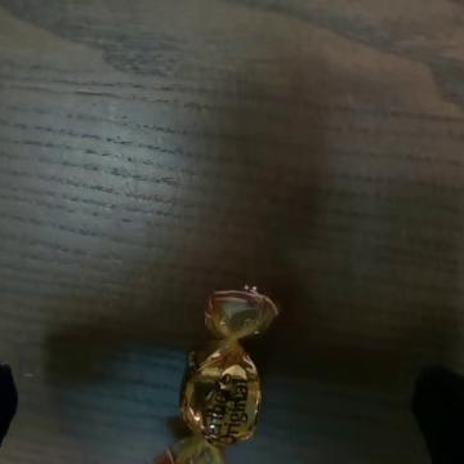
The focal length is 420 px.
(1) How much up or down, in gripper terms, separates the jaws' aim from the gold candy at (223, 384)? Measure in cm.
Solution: 0.6 cm down
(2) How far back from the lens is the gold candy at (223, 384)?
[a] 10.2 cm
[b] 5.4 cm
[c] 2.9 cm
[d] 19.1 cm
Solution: [a]
